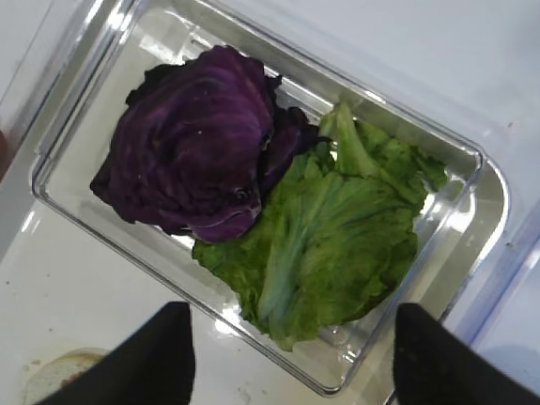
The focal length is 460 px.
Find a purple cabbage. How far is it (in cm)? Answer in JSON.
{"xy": [203, 145], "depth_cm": 24.0}
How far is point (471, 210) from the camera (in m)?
0.250
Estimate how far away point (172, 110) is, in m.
0.239
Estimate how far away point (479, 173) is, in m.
0.237
